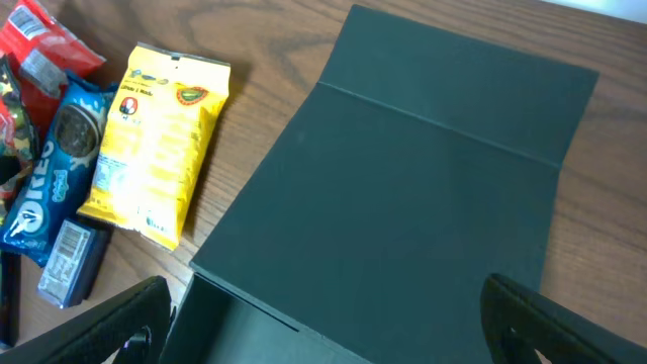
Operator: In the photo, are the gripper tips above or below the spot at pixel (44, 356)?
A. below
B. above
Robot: B.
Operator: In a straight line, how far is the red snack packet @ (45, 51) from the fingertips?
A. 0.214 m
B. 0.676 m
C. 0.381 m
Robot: C.
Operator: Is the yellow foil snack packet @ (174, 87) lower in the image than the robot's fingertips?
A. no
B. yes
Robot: A.
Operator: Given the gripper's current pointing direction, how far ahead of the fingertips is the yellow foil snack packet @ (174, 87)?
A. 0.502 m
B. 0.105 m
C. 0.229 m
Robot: C.
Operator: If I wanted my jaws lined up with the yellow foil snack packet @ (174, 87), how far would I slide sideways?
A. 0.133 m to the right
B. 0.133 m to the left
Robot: B.
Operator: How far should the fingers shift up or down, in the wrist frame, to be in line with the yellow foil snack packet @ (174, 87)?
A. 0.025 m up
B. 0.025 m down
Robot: A.
